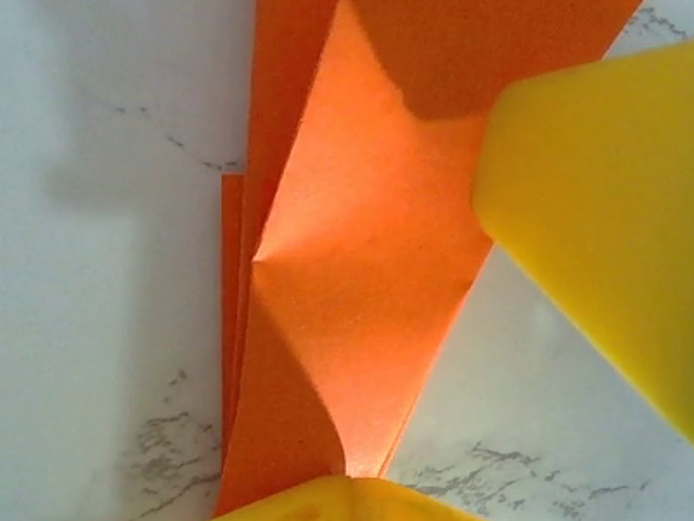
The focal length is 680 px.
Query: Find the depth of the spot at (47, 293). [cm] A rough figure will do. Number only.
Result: 7
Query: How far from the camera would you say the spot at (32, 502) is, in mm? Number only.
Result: 72
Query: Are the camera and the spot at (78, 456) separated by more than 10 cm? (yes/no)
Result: no
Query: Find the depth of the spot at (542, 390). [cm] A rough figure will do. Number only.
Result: 11
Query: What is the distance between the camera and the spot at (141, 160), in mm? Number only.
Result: 75
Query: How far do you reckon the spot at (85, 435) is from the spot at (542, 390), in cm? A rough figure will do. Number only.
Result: 7
